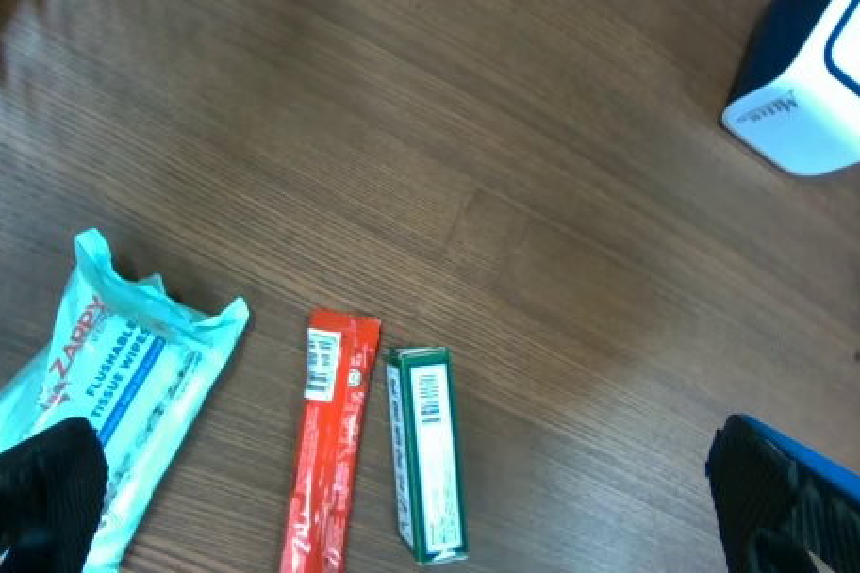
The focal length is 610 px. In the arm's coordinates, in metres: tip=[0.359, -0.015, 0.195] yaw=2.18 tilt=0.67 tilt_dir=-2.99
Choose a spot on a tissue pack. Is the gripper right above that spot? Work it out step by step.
Tissue pack: pixel (108, 404)
Spot straight below the gripper: (262, 359)
Gap right in the picture ≈ -0.062 m
Gap up in the picture ≈ -0.015 m
Picture right, in the arm's axes = (cos(yaw), sin(yaw)) = (cos(2.18), sin(2.18)) = (-0.572, 0.820)
Picture up, in the arm's axes = (-sin(yaw), cos(yaw)) = (-0.820, -0.572)
Move = gap right × picture right + gap up × picture up = -0.062 × (-0.572, 0.820) + (-0.015) × (-0.820, -0.572) = (0.048, -0.042) m
Goal = tip + move = (0.359, -0.015) + (0.048, -0.042) = (0.407, -0.057) m
Length of the move = √(0.048² + (-0.042)²) = 0.064 m
Lined up (within 0.02 m)? 0.064 ≥ 0.02, so no
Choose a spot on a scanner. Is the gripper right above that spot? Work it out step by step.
Scanner: pixel (853, 55)
Spot straight below the gripper: (262, 359)
Gap right in the picture ≈ 0.319 m
Gap up in the picture ≈ 0.174 m
Picture right, in the arm's axes = (cos(yaw), sin(yaw)) = (cos(2.18), sin(2.18)) = (-0.572, 0.820)
Picture up, in the arm's axes = (-sin(yaw), cos(yaw)) = (-0.820, -0.572)
Move = gap right × picture right + gap up × picture up = 0.319 × (-0.572, 0.820) + 0.174 × (-0.820, -0.572) = (-0.325, 0.162) m
Goal = tip + move = (0.359, -0.015) + (-0.325, 0.162) = (0.034, 0.147) m
Length of the move = √((-0.325)² + 0.162²) = 0.363 m
Lined up (within 0.02 m)? 0.363 ≥ 0.02, so no
